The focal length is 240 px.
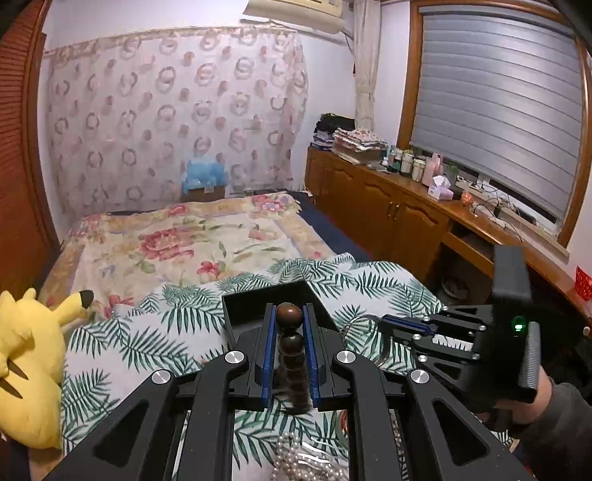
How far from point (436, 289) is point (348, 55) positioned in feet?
7.46

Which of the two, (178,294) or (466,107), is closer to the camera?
(178,294)

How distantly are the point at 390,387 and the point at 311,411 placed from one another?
0.766 ft

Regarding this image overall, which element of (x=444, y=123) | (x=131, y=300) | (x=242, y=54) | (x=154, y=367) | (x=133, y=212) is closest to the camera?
(x=154, y=367)

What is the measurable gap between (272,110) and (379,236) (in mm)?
1383

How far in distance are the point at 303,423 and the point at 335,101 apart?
2456mm

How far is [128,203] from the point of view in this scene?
167.8 cm

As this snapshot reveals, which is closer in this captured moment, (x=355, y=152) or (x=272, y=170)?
(x=355, y=152)

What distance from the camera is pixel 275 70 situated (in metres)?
1.70

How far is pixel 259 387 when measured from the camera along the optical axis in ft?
0.22

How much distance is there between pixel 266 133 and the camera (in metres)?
1.96

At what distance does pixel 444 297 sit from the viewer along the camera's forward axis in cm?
133.9

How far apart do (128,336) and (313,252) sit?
0.86 m

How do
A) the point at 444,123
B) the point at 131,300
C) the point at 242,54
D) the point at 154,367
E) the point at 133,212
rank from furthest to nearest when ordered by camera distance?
the point at 242,54, the point at 444,123, the point at 133,212, the point at 131,300, the point at 154,367

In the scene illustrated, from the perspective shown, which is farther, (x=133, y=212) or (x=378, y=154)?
(x=378, y=154)

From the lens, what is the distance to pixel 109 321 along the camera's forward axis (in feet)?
0.95

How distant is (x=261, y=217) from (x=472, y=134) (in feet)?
5.12

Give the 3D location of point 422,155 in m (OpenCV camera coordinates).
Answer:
(1.017, -0.688, 1.657)

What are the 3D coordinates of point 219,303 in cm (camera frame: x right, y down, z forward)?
(-12.5, 10.3, 37.2)

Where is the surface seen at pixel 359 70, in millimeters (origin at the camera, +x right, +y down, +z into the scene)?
(588, -1561, 1739)

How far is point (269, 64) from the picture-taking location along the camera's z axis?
5.409 ft

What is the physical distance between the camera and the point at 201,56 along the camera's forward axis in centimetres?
138.2

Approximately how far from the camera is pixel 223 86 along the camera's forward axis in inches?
63.34
